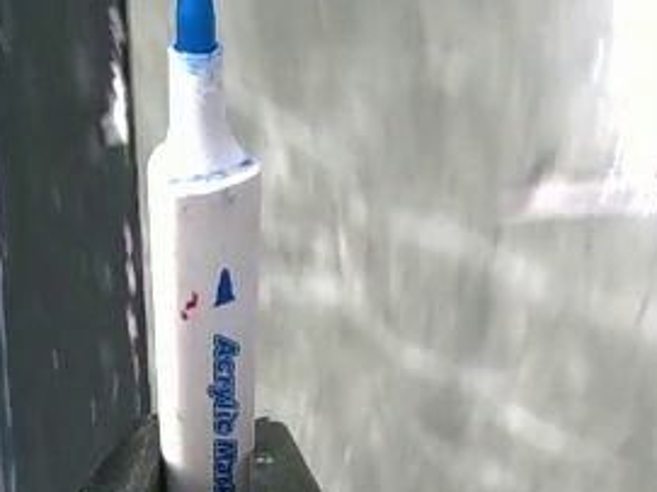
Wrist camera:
1. Tell me whether pixel (107, 355) is closer to the camera than pixel (563, 299).
no
2. Which is nearest the camera out of pixel (444, 362) and pixel (124, 3)?
pixel (444, 362)
3. What's the camera's distance to pixel (536, 204)?
0.206 m
4. Where along the depth axis is pixel (587, 115), counting from the camera?
0.200 m
5. Checking: how far is pixel (607, 381) from my camera right now?
0.198 m
6. How far do you reckon pixel (563, 299) is from pixel (107, 355)?
0.137 m
